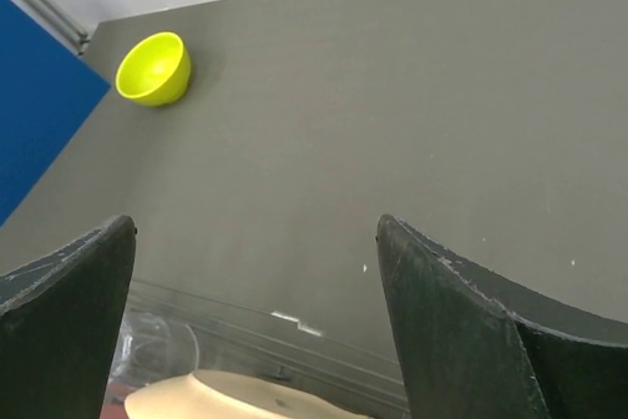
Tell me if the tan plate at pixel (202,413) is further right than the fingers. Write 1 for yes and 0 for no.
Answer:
0
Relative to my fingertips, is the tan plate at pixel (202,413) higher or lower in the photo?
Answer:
lower
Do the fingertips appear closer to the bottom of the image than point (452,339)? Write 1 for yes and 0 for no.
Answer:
0
